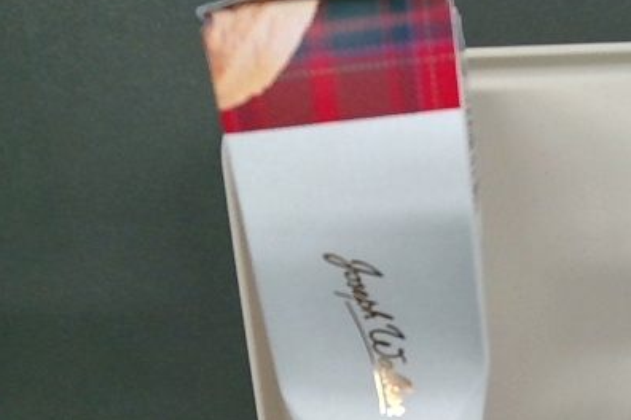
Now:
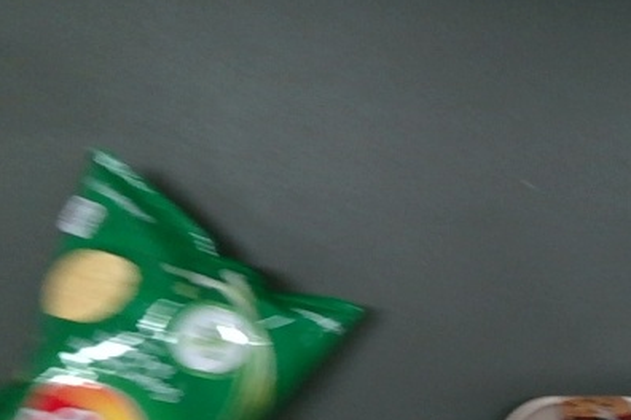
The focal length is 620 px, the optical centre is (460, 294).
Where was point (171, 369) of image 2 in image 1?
out of view
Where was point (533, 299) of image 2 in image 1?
out of view
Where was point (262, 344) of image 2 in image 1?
out of view
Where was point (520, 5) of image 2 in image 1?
out of view
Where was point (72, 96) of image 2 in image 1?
out of view
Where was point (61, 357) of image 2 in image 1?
out of view
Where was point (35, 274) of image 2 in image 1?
out of view
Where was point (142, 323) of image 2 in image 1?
out of view
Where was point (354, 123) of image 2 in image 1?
out of view
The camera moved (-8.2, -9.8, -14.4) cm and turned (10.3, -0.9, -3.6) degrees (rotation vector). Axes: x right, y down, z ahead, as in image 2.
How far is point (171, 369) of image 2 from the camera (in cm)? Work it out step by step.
In image 1: out of view, so can't triangulate
Depth ≈ 30.6 cm
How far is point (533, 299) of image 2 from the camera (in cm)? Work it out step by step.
In image 1: out of view, so can't triangulate
Depth ≈ 37.0 cm
